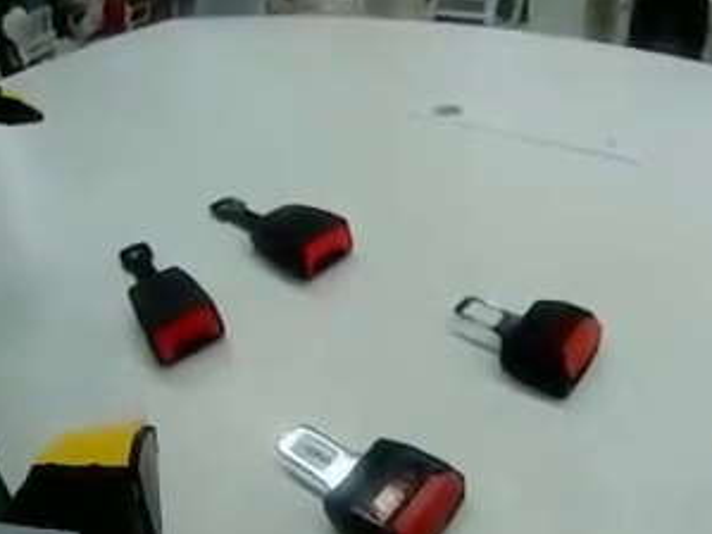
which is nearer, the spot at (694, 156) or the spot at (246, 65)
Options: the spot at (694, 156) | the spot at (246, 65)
the spot at (694, 156)

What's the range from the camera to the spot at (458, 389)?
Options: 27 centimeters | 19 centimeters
27 centimeters

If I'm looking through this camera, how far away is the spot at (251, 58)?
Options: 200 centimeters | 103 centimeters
103 centimeters

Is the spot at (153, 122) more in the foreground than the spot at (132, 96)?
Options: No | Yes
Yes

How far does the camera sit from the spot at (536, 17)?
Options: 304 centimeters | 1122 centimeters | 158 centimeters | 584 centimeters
304 centimeters

